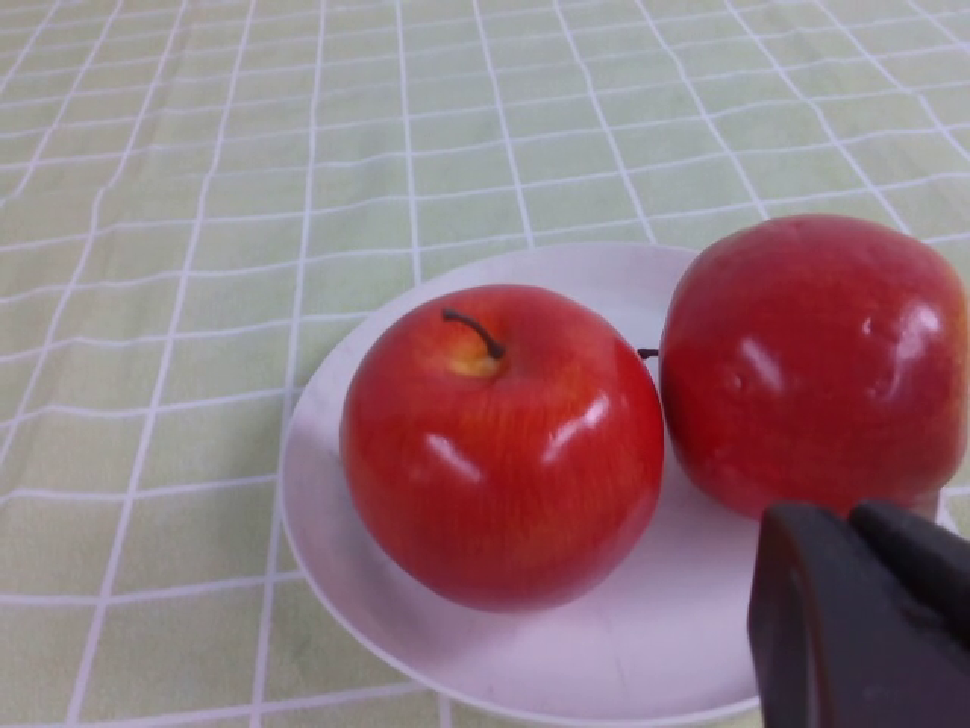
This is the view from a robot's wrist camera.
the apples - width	7.8 cm
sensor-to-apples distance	20.0 cm
